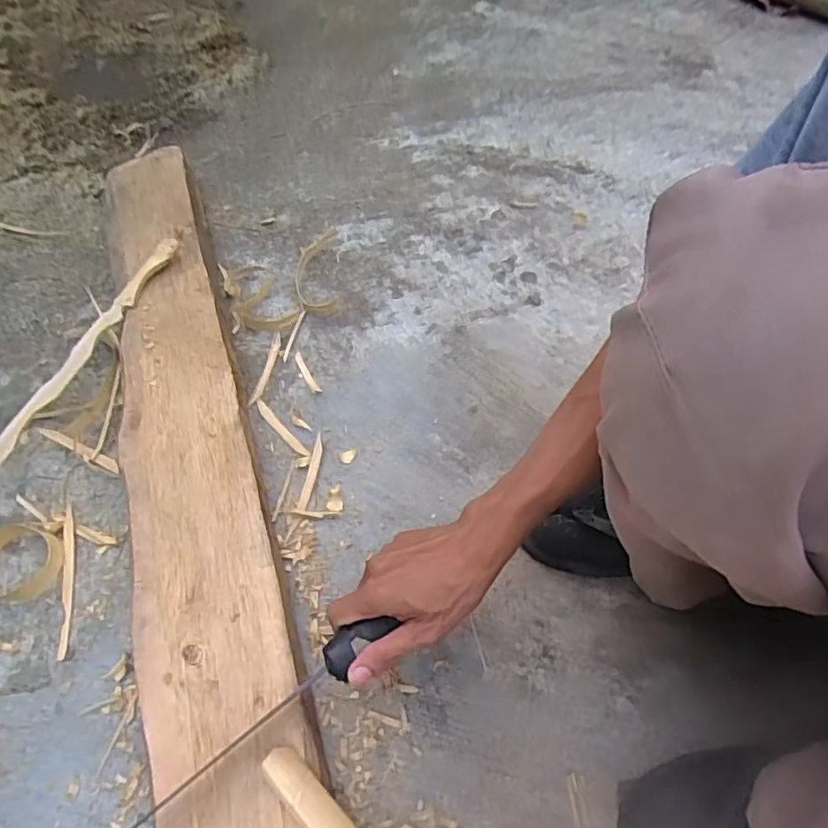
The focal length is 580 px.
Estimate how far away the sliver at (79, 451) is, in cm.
61.0
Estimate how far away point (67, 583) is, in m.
0.543
